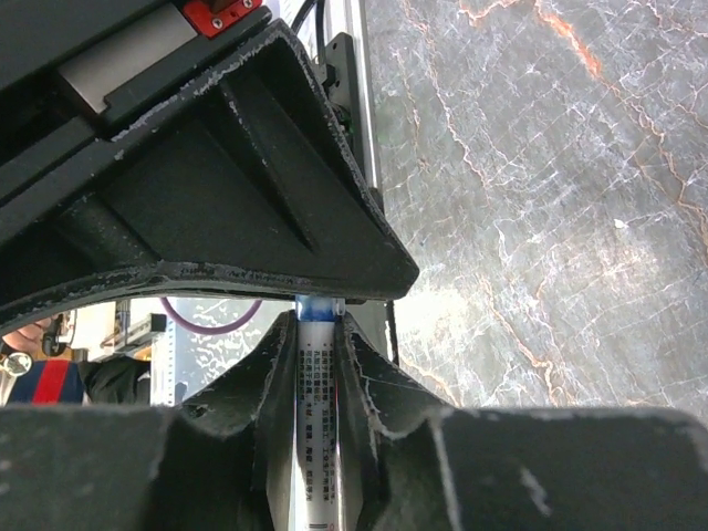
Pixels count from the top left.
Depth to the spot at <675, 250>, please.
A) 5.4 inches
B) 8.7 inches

B

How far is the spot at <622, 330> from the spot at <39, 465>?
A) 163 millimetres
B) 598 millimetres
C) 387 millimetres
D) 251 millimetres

D

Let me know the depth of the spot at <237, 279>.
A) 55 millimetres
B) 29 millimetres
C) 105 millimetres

C

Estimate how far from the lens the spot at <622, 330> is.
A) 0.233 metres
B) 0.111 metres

A

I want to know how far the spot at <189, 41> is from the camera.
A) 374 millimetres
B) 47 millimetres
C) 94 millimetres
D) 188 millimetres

C

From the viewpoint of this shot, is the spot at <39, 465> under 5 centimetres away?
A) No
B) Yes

B

